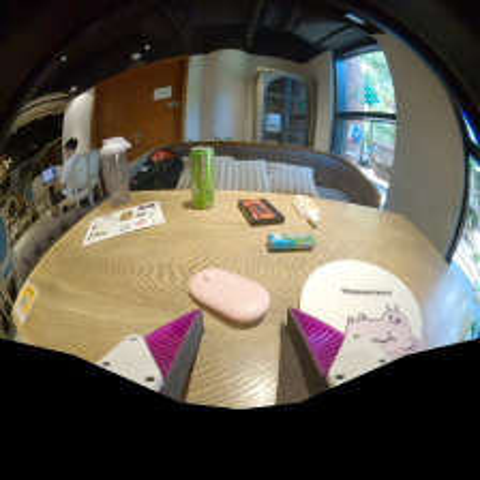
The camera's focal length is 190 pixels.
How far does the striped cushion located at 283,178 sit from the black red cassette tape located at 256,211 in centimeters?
86.4 cm.
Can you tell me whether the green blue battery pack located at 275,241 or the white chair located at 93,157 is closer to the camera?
The green blue battery pack.
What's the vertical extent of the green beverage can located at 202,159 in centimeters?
14.2 cm.
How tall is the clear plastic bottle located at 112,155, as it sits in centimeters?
19.7 cm.
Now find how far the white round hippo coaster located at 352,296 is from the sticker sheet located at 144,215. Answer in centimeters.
47.3 cm.
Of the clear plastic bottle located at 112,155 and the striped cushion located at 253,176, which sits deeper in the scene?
The striped cushion.
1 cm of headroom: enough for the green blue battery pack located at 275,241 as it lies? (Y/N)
N.
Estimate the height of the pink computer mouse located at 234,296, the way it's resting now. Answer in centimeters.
2.2 cm.
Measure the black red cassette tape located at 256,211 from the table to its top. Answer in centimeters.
1.8 cm.
